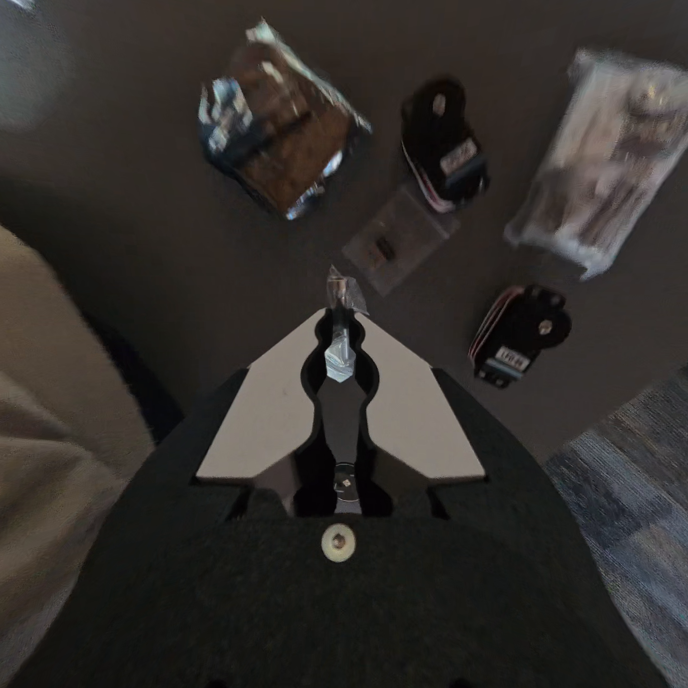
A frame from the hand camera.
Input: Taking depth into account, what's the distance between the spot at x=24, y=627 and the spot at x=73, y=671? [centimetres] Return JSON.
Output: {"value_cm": 16.4}
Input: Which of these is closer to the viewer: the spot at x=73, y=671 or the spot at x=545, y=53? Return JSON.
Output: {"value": "spot at x=73, y=671"}
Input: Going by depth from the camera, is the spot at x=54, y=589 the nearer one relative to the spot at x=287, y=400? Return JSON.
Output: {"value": false}
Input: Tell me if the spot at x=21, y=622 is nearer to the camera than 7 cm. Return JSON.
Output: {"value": false}
